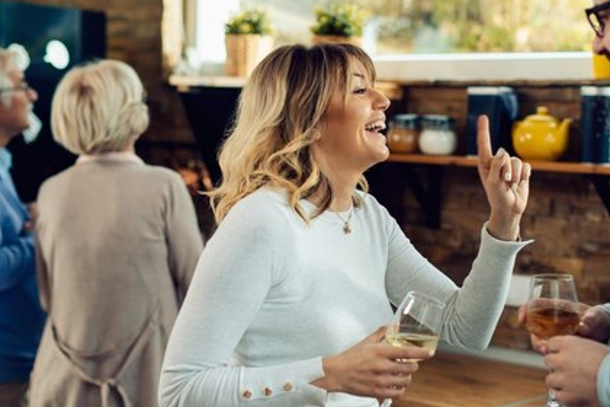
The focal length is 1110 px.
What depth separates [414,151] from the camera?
327cm

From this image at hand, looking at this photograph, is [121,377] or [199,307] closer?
[199,307]

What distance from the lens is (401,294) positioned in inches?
74.2

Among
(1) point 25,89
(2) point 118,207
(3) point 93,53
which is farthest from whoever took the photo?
(3) point 93,53

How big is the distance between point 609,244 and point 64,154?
1.78 meters

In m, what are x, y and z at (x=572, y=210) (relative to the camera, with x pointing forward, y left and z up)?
(3.14, -0.76, -0.02)

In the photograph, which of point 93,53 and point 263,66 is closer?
point 263,66

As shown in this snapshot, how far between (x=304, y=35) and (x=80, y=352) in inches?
61.4

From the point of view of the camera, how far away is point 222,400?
5.13 feet

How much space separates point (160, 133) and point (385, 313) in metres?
2.41

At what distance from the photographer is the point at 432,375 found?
10.0 ft

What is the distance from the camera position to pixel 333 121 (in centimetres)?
174

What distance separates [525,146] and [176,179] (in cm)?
95

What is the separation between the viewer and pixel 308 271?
5.44ft

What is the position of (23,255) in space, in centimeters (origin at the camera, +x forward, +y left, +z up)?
(298, 74, -14)

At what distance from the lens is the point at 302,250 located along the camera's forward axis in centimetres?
166

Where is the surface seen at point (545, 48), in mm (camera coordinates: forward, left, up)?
(3277, -713, 459)

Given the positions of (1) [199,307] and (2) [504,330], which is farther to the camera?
(2) [504,330]

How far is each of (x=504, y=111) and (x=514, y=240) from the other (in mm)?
1430

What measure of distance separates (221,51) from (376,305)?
8.16ft

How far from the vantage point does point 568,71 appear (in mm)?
3130

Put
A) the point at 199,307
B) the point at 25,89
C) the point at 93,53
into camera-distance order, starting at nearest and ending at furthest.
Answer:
the point at 199,307
the point at 25,89
the point at 93,53

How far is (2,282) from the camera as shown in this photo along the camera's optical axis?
296 cm
